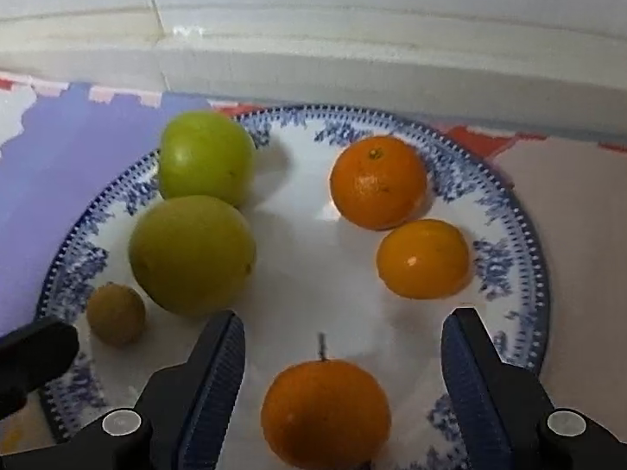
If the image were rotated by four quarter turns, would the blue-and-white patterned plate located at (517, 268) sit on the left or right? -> right
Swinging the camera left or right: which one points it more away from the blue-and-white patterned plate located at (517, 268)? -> left
